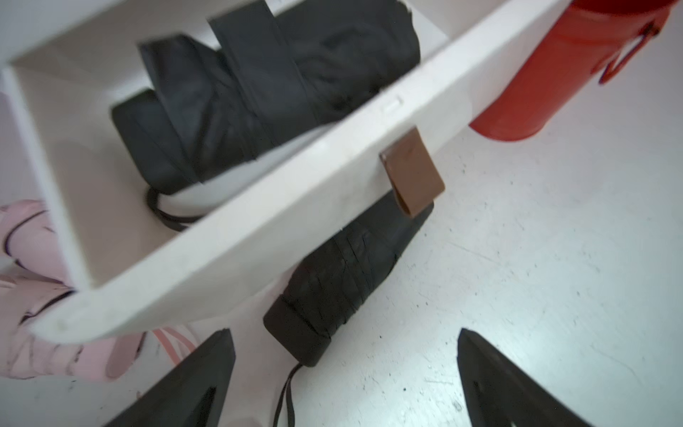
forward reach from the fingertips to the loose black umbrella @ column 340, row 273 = 7.9cm
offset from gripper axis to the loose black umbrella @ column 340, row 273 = left by 0.2cm and down by 3.4cm
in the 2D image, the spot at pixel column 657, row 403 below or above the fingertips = below
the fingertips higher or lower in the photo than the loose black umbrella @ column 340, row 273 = lower
